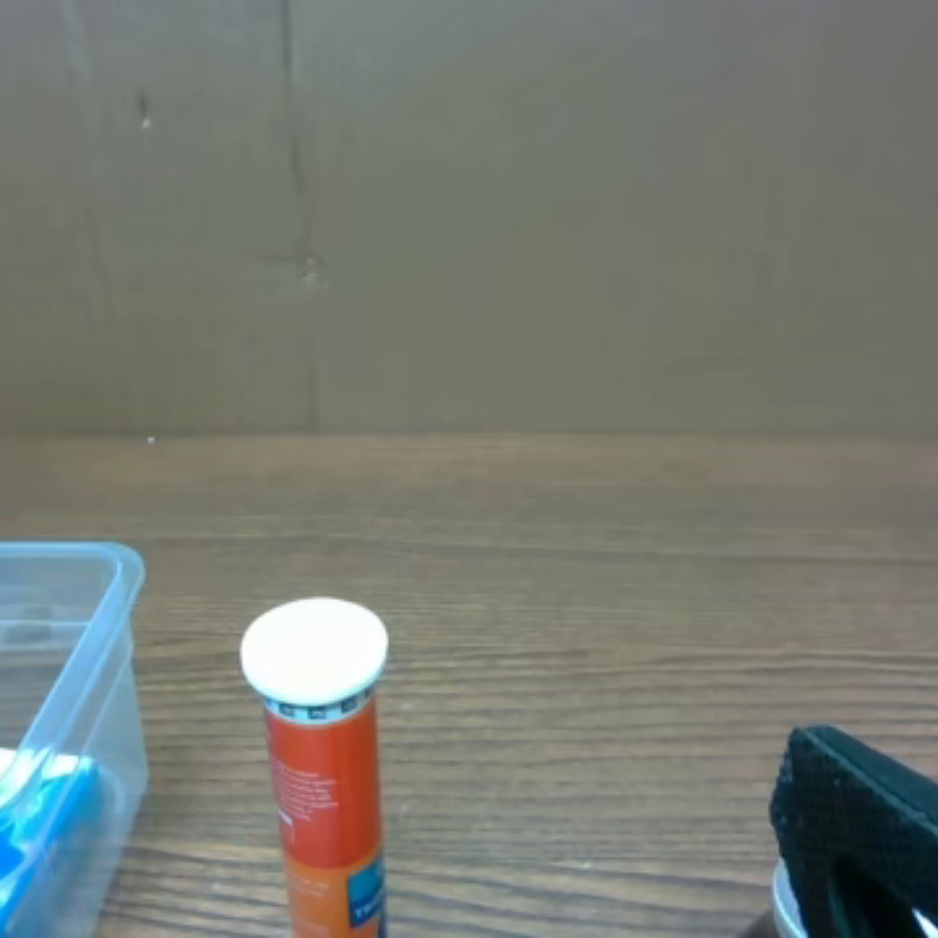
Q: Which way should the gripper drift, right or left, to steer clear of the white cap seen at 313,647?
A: right
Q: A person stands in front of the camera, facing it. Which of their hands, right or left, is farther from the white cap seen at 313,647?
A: left
